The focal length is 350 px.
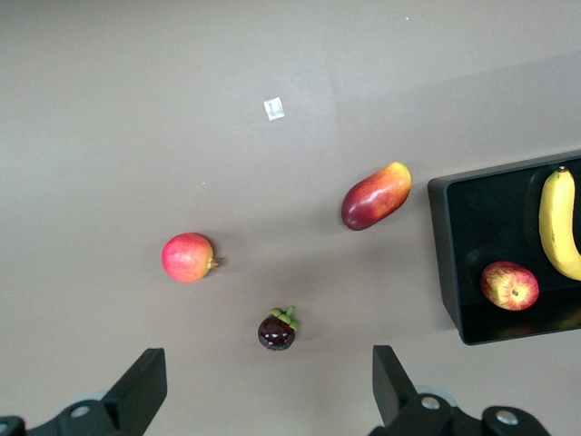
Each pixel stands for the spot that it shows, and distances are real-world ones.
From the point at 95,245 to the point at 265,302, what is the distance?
12.15 inches

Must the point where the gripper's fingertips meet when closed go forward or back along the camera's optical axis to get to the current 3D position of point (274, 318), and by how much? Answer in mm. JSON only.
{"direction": "forward", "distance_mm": 415}

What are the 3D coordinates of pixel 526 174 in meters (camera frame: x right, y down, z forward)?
(0.360, -0.073, 0.537)

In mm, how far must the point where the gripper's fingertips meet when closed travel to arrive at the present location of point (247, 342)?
492

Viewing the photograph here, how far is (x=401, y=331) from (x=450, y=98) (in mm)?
384

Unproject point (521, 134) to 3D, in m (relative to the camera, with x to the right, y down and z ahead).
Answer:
(0.344, -0.131, 0.526)

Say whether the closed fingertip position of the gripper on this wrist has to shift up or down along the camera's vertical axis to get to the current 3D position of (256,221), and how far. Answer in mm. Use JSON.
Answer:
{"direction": "up", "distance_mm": 64}

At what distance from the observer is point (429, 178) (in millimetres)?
547

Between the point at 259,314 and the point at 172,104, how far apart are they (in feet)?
1.23

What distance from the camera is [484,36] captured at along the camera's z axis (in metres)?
0.50

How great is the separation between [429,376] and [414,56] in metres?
0.53

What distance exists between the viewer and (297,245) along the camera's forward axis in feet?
1.91

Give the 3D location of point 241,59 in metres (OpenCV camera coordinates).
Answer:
(-0.077, -0.243, 0.524)

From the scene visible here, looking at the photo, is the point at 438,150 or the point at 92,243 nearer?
the point at 438,150

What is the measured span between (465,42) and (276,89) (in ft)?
0.92

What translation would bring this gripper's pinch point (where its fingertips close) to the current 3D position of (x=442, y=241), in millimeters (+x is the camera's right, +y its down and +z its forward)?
(229, -34, 350)

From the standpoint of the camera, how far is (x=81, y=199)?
0.59 meters

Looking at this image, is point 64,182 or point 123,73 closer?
point 123,73

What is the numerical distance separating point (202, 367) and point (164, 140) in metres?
0.41

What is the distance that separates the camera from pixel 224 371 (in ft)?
2.11

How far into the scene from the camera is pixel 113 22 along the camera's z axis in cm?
52.2

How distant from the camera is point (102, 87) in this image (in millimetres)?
544

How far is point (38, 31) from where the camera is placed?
0.53 metres

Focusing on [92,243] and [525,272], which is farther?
[92,243]

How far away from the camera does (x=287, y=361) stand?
630mm
